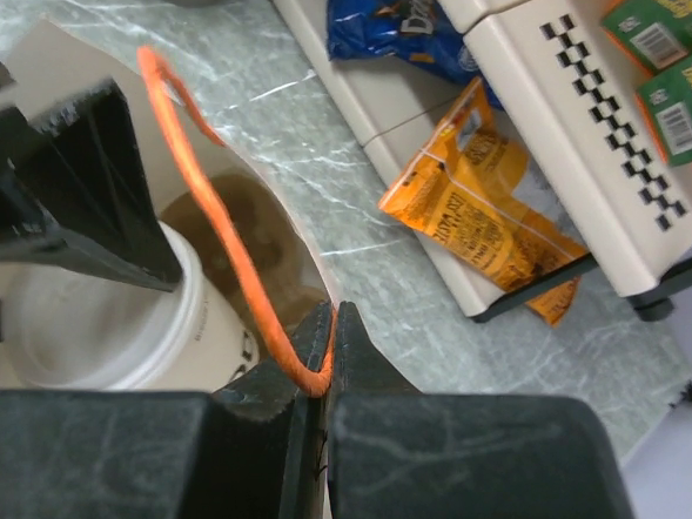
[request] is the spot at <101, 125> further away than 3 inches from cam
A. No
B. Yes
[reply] B. Yes
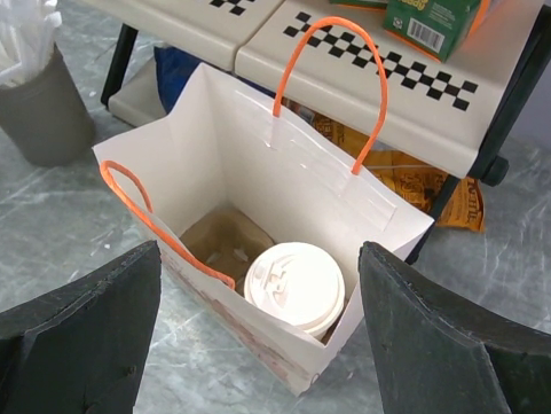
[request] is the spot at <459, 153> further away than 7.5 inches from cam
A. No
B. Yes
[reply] B. Yes
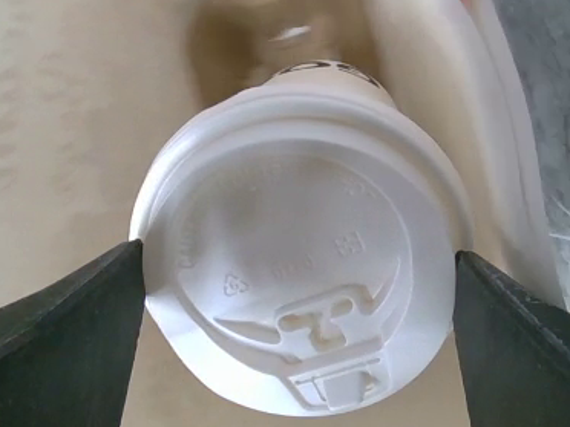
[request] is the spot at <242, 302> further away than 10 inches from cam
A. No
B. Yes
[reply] A. No
